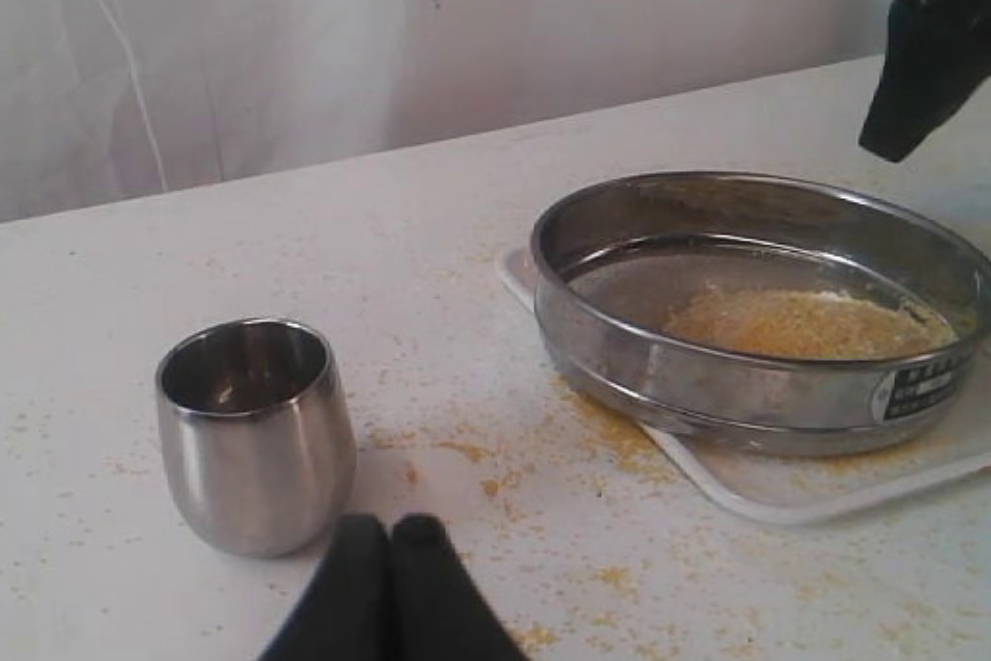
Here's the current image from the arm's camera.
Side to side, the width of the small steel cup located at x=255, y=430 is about 7 cm.
